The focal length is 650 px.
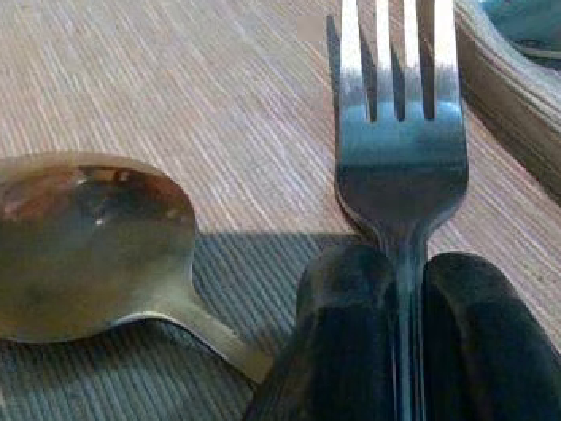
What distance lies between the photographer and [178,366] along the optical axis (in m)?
0.106

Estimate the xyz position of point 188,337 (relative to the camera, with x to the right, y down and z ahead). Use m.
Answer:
(-0.015, 0.021, 0.110)

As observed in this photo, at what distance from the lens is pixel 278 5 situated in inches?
6.37

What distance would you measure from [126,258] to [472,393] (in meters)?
0.069

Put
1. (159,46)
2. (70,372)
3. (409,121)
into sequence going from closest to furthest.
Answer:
(70,372) < (409,121) < (159,46)

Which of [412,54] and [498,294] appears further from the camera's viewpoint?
[412,54]

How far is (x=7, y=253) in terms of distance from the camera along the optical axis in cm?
11.9

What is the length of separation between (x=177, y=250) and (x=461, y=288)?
0.052 metres

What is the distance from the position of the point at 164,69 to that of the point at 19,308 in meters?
0.066

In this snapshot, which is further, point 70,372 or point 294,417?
point 70,372

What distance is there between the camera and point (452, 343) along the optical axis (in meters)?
0.082

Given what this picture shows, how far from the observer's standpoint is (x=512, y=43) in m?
0.140

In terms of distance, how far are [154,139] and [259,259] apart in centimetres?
4.1

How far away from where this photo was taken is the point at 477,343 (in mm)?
74

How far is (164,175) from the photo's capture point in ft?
0.426

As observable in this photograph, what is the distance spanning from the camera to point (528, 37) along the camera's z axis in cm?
14.2

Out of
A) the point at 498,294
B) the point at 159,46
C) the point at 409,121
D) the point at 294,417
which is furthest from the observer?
the point at 159,46

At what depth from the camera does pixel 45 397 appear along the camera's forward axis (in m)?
0.107

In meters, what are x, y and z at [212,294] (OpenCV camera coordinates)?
(-0.012, 0.015, 0.114)

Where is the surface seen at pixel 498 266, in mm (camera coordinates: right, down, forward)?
(37, 9, 106)

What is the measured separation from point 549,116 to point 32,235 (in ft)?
0.321

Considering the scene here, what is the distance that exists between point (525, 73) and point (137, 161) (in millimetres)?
81

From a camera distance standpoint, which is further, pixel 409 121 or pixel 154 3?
pixel 154 3
